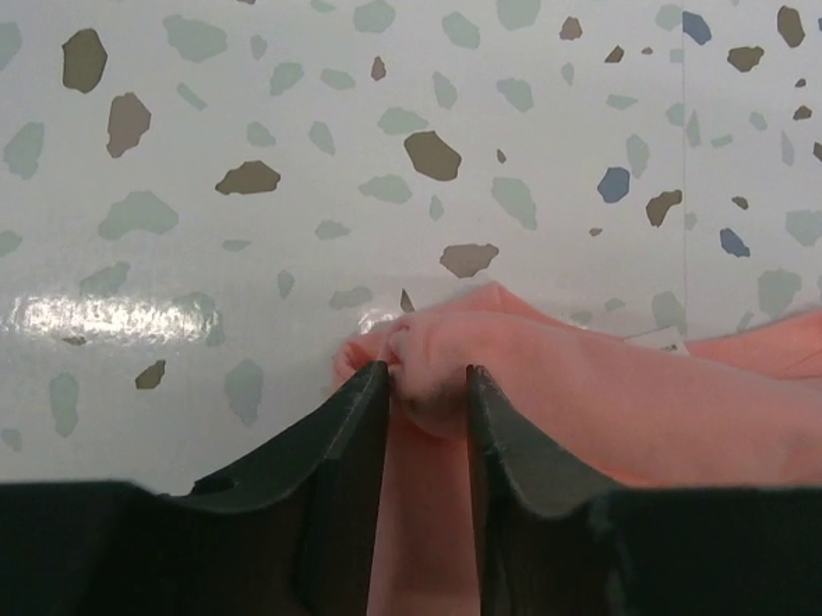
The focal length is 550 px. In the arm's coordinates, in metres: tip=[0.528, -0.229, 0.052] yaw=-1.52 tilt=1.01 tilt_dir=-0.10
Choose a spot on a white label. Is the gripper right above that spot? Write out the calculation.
White label: at (656, 337)
Where the gripper would land: (421, 374)
Error right in the picture ≈ 0.095 m
Error up in the picture ≈ 0.013 m
Picture right, in the arm's axes = (cos(yaw), sin(yaw)) = (cos(-1.52), sin(-1.52)) = (0.051, -0.999)
Picture up, in the arm's axes = (-sin(yaw), cos(yaw)) = (0.999, 0.051)
Move = error right · picture right + error up · picture up = 0.095 · (0.051, -0.999) + 0.013 · (0.999, 0.051) = (0.018, -0.094) m
Target = tip + move = (0.528, -0.229) + (0.018, -0.094) = (0.546, -0.323) m
Length of the move = √(0.018² + (-0.094)²) = 0.096 m
Lined up (within 0.02 m)? 0.096 ≥ 0.02, so no
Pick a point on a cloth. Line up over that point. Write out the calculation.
Cloth: at (783, 402)
Where the gripper would land: (421, 374)
Error right in the picture ≈ 0.112 m
Error up in the picture ≈ -0.009 m
Picture right, in the arm's axes = (cos(yaw), sin(yaw)) = (cos(-1.52), sin(-1.52)) = (0.051, -0.999)
Picture up, in the arm's axes = (-sin(yaw), cos(yaw)) = (0.999, 0.051)
Move = error right · picture right + error up · picture up = 0.112 · (0.051, -0.999) + (-0.009) · (0.999, 0.051) = (-0.003, -0.112) m
Target = tip + move = (0.528, -0.229) + (-0.003, -0.112) = (0.525, -0.341) m
Length of the move = √((-0.003)² + (-0.112)²) = 0.112 m
Lined up before the move (within 0.02 m)? 0.112 ≥ 0.02, so no
